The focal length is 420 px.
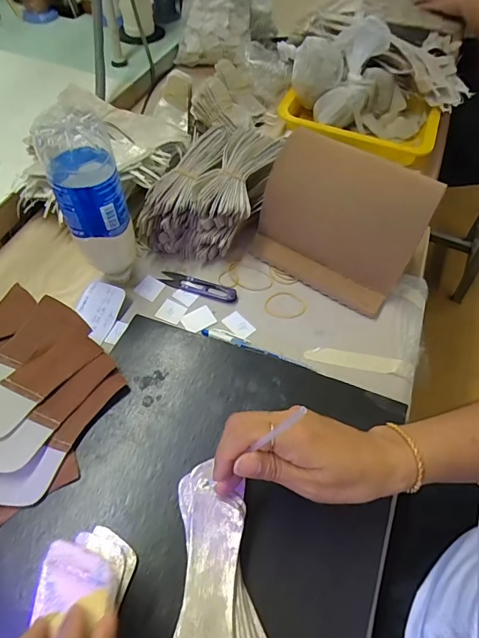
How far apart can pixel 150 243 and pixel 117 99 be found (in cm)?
35.7

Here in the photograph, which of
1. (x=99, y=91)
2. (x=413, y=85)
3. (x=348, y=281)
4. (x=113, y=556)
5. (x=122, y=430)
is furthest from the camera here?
(x=413, y=85)

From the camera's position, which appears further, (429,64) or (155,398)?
(429,64)

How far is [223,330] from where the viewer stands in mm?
480

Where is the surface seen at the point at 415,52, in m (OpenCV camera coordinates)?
(0.309, -0.467, 0.733)

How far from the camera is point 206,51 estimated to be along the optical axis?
79.5 cm

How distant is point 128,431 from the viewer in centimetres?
39.5

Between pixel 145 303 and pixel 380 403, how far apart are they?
0.286 meters

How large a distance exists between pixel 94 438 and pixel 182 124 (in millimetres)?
515

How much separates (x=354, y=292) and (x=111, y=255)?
29.2 cm

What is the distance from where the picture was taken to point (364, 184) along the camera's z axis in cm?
48.1

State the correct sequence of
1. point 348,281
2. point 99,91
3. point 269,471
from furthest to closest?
1. point 99,91
2. point 348,281
3. point 269,471

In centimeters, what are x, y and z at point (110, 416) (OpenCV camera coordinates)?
(-12.4, 9.4, 40.2)

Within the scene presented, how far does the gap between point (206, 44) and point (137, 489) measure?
79.0cm

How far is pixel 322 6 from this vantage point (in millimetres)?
1212

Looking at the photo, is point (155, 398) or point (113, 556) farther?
point (155, 398)

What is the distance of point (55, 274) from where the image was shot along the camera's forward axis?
1.721 ft

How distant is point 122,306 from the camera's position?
48.8cm

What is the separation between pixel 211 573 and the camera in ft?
1.027

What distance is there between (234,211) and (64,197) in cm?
18.6

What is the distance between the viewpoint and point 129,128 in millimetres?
523

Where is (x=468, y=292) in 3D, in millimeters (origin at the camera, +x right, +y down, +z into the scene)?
(785, -91, 1432)

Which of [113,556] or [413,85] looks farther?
[413,85]
